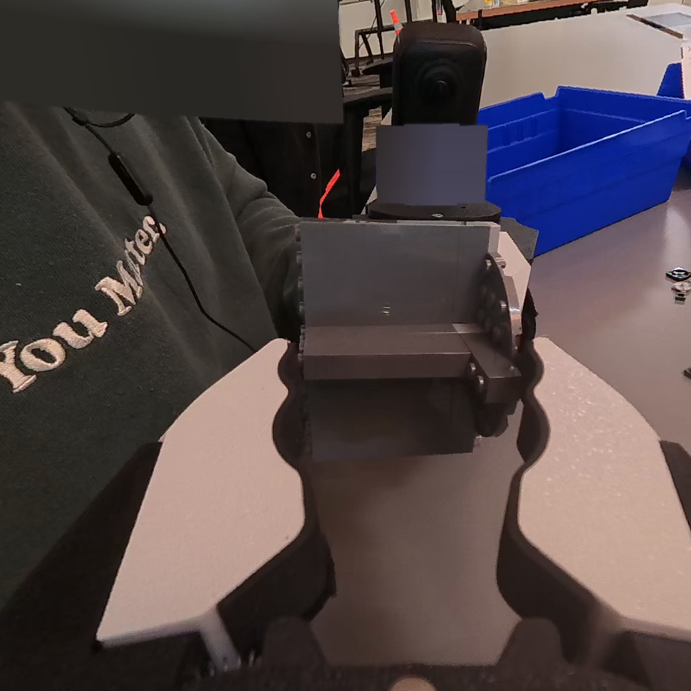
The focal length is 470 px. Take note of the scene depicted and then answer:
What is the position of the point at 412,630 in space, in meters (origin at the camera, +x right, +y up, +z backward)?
(0.033, -0.138, -0.219)

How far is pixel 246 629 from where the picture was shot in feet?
0.215

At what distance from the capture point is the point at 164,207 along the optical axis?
0.278m

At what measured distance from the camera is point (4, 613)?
0.221ft

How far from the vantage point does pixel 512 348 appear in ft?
0.430

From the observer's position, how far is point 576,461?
0.260 ft

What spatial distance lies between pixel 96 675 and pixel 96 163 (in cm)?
23.8

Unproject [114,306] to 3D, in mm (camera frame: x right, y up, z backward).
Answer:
(-94, 15, -216)

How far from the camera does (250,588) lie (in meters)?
0.065

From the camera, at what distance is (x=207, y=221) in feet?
1.050

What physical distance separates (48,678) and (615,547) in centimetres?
7.5

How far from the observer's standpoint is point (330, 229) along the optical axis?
143mm

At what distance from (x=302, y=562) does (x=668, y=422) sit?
11.75 inches

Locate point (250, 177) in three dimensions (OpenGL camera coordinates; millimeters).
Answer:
(-78, 145, -441)

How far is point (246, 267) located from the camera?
333 millimetres

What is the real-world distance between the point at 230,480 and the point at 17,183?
17.0cm
